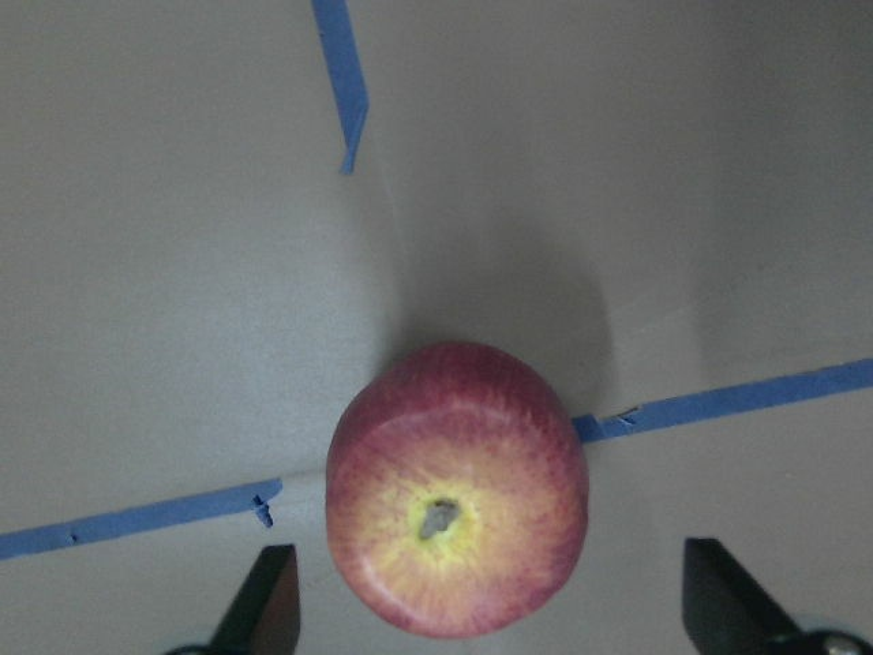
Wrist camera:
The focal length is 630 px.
How big a vertical shift, in the gripper frame, aims the gripper at the red apple? Tell me briefly.
Moving 1.9 cm up aligns it.
How far across, left or right, is the red apple from the jaws? Tell me briefly.
Best guess: 0.7 cm to the left.
Range to the red apple? Tell me briefly.
Somewhere near 15.1 cm.
